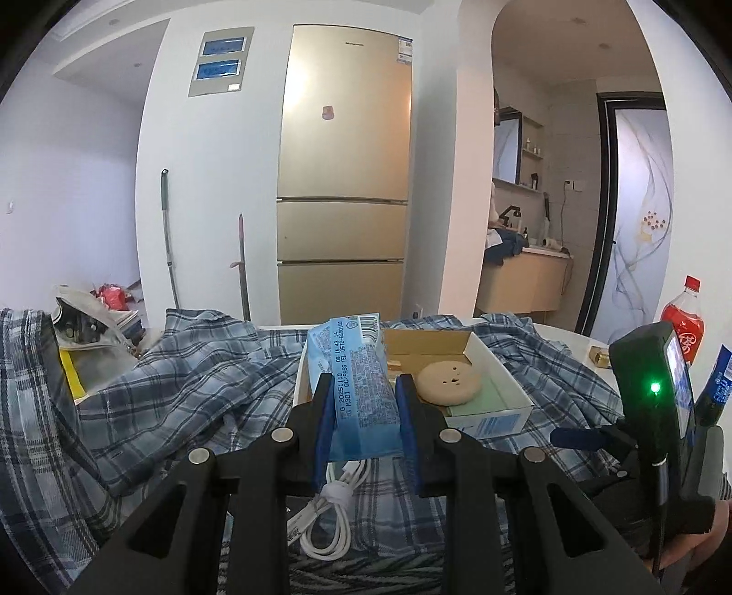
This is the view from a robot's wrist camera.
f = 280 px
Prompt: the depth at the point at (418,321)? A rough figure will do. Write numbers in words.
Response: fifty-four centimetres

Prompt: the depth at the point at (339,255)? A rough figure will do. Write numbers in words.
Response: one hundred eleven centimetres

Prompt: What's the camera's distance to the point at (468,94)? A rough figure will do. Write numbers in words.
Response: one hundred three centimetres

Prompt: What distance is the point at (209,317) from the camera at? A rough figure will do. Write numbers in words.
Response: thirty-nine centimetres

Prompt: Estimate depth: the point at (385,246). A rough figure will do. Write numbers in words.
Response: one hundred fifteen centimetres

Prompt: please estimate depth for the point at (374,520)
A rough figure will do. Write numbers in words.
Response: seventeen centimetres

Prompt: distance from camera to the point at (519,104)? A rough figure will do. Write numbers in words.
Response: one hundred fifty centimetres

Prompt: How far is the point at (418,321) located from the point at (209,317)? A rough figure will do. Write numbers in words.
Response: thirty-eight centimetres

